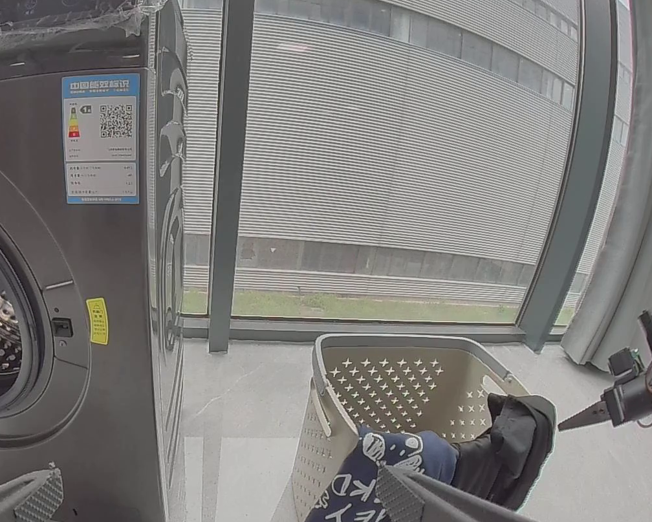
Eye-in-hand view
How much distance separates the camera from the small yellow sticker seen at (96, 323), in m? Roughly 0.27 m.
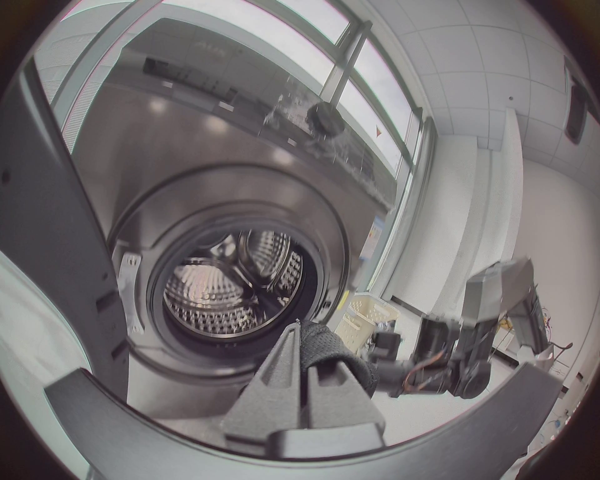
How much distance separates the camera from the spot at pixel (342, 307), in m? Roughly 0.42 m.
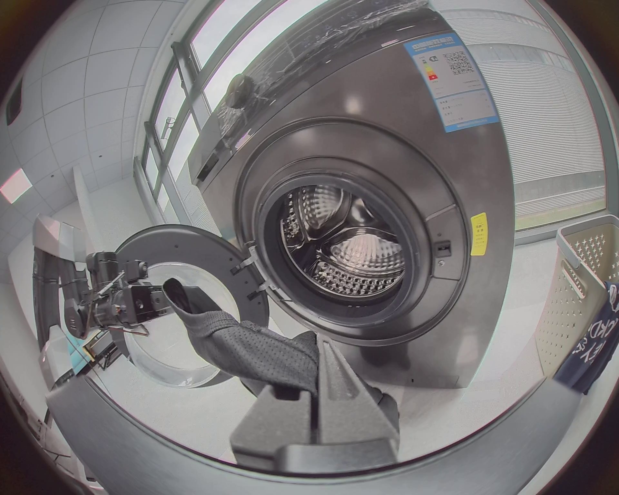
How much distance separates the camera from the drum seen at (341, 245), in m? Roughly 0.62 m.
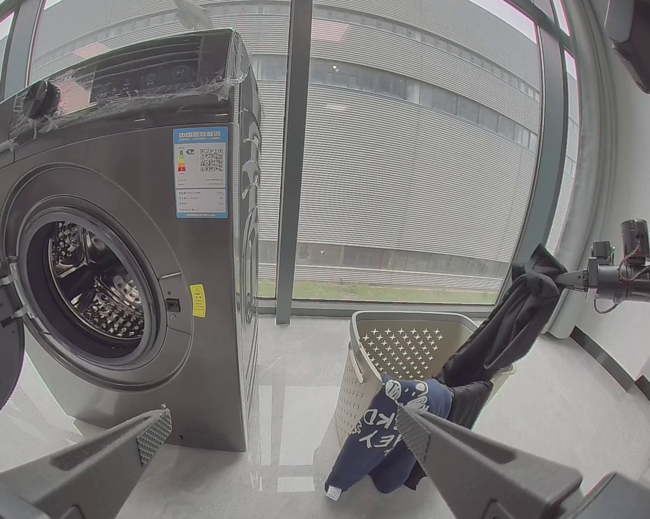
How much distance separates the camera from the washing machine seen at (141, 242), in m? Roughly 0.28 m.
